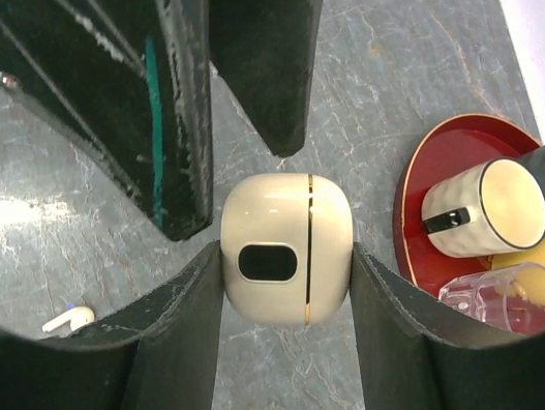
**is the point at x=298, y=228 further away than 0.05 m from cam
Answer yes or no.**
Yes.

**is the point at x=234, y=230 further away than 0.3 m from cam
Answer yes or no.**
No.

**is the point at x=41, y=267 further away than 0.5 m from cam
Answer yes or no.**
No.

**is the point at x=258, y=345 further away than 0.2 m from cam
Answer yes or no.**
Yes.

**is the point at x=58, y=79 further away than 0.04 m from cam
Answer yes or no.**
Yes.

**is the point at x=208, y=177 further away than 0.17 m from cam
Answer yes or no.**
No.

